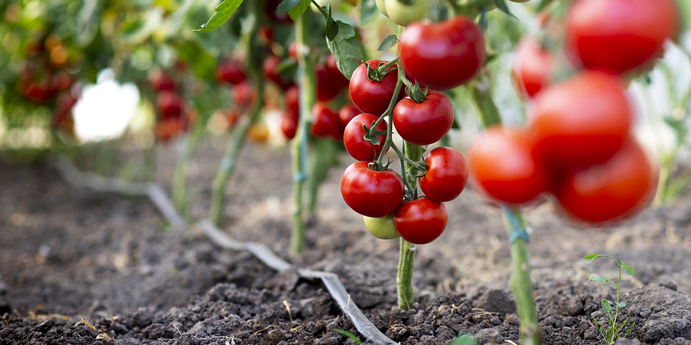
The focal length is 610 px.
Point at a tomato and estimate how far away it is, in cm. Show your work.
Position in the image: (610, 187)
Edge pixels: (562, 207), (654, 168)
Span in the image = sqrt((654 - 562)**2 + (207 - 168)**2) = 100 px
True span ~ 6.6 cm
Distance from the camera = focal length * true span / span in the image = 610 * 6.6 / 100 = 40.3 cm
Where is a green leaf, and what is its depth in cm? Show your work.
Position in the image: (345, 49)
Edge pixels: (339, 20), (349, 78)
Span in the image = sqrt((349 - 339)**2 + (78 - 20)**2) = 59 px
True span ~ 6.1 cm
Distance from the camera = focal length * true span / span in the image = 610 * 6.1 / 59 = 63.1 cm
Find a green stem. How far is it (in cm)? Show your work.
Position in the image: (303, 125)
Edge pixels: (296, 253), (307, 11)
Span in the image = sqrt((307 - 296)**2 + (253 - 11)**2) = 242 px
True span ~ 40.1 cm
Distance from the camera = focal length * true span / span in the image = 610 * 40.1 / 242 = 101.1 cm
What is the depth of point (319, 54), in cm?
98.8
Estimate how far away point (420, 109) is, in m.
0.552
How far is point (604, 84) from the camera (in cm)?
38.7
